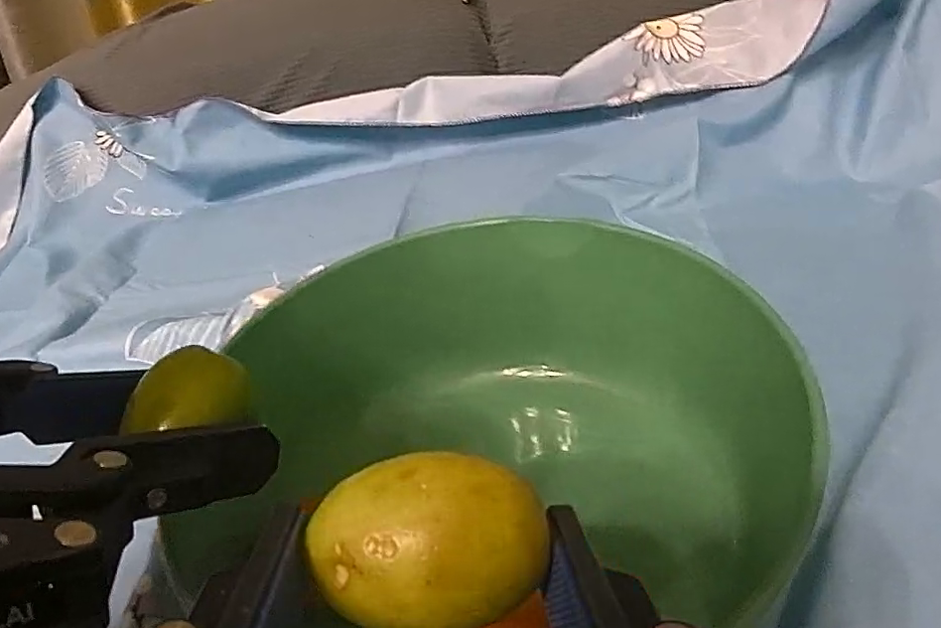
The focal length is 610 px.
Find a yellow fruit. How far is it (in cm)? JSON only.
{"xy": [427, 543], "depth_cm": 9.7}
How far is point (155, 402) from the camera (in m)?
0.138
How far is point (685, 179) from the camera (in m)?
0.387
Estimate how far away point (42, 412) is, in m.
0.136
